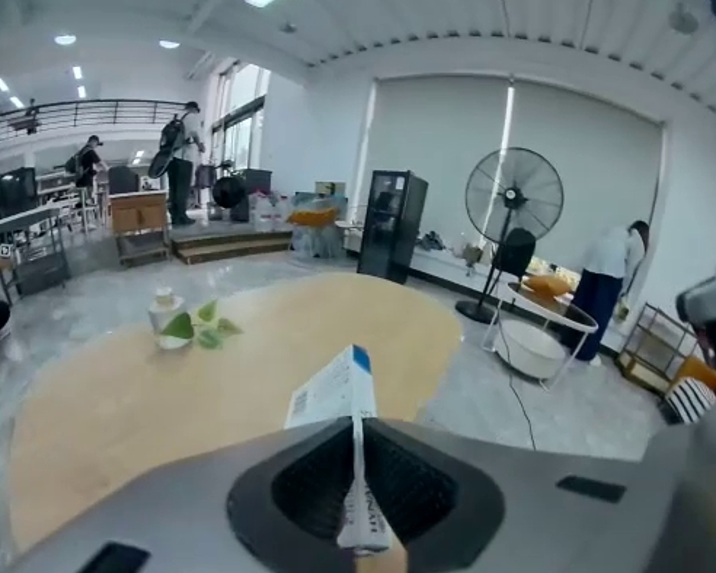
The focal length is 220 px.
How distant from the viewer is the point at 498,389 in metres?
0.991

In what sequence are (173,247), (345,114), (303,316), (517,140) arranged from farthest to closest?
(345,114), (173,247), (517,140), (303,316)

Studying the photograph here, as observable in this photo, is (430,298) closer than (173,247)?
Yes

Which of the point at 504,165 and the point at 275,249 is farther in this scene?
the point at 275,249

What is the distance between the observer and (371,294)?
0.688 m

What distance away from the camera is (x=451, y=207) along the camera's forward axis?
2454mm

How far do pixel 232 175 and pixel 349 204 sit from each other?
209.5 cm

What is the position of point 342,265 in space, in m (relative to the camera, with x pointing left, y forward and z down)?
(0.192, 2.740, -0.267)

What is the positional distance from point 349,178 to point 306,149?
1068 millimetres

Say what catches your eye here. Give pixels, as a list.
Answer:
- box (332, 393)

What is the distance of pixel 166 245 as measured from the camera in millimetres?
2137

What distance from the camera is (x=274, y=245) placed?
2.946 m

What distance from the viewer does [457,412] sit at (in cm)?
82.6

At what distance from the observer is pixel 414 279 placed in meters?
2.614

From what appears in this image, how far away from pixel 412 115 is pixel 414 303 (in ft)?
9.540

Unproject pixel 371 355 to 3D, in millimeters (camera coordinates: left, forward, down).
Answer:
(-26, 397, 130)

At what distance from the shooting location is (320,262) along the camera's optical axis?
2.742 meters

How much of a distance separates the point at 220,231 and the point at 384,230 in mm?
2296
